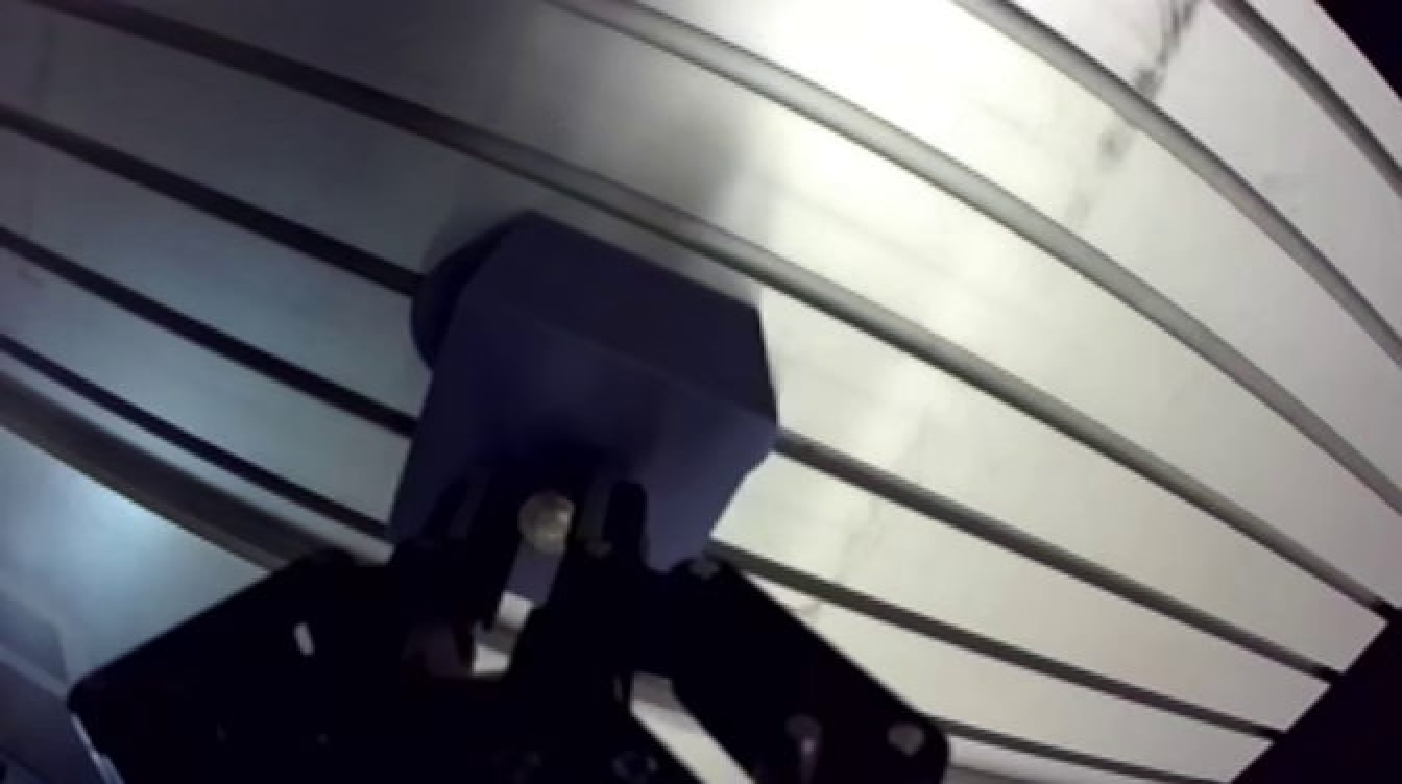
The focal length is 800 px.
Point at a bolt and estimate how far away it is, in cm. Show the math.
Pixel: (547, 509)
Opposite edges: (537, 548), (552, 490)
Size in the image = sqrt((552 - 537)^2 + (548 - 490)^2) = 60 px
Real size ≈ 1.3 cm
Distance from the camera = focal length * real size / size in the image = 800 * 1.3 / 60 = 17.3 cm
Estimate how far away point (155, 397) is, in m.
0.256
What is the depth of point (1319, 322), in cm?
22.9
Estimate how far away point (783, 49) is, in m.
0.199
